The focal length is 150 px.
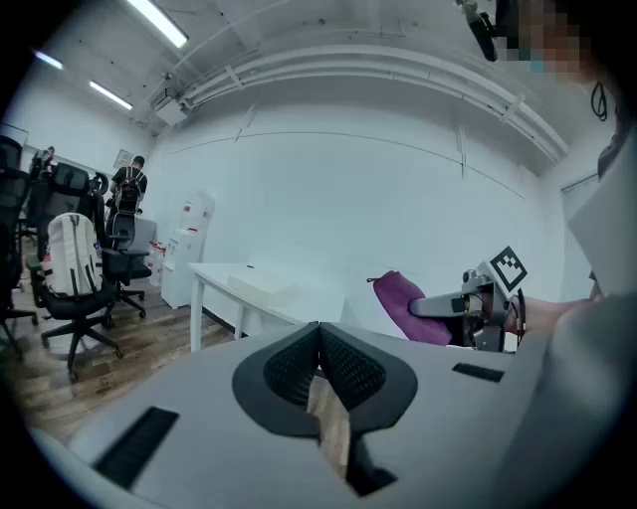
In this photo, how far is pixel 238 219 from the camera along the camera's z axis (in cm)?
140.4

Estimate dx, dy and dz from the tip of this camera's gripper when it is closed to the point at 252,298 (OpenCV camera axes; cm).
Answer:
(-30.6, 15.4, 51.4)

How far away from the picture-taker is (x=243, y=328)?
1.30 m

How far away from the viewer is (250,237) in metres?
1.35

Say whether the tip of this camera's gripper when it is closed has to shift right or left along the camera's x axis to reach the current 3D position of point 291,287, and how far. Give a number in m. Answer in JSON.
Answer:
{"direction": "left", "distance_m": 0.167}

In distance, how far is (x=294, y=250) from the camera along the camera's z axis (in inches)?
49.06

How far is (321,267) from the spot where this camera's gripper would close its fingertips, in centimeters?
107.8

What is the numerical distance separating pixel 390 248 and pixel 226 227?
1581 millimetres

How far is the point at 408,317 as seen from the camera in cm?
19.7

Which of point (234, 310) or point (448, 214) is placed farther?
point (234, 310)

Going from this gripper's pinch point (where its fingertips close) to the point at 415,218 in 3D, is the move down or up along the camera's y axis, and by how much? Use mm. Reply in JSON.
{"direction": "up", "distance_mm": 326}

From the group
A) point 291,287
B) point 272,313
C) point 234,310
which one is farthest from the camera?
point 234,310

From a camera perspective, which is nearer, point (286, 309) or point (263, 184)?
point (286, 309)

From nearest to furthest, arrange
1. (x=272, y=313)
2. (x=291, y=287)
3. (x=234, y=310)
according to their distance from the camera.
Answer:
1. (x=272, y=313)
2. (x=291, y=287)
3. (x=234, y=310)

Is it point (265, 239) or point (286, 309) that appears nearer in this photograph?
point (286, 309)

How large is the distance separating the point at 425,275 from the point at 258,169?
6.058ft

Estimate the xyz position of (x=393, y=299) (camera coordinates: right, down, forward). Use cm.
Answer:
(11.3, 7.2, 20.9)

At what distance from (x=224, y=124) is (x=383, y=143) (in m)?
2.34

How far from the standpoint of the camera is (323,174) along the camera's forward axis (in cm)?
124.5

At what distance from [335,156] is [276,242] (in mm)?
952

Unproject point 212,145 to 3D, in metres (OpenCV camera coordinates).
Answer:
(-1.576, -1.587, 1.665)

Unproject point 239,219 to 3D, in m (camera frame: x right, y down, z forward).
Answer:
(-0.806, -0.338, 1.401)

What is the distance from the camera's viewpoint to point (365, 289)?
1.10 meters

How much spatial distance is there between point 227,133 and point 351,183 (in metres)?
1.99

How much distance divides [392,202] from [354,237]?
0.42 meters

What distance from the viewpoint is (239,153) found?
1.50m

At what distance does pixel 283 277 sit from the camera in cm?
124.5
